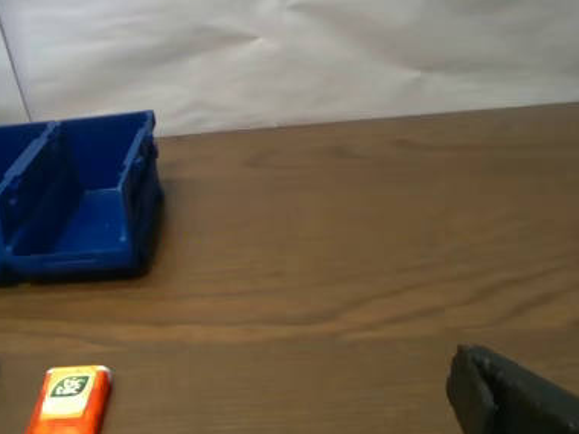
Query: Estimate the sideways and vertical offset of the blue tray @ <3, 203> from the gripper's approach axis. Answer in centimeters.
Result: 16.9 cm left / 10.9 cm down
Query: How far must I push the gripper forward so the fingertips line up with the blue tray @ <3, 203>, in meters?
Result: 0.248 m
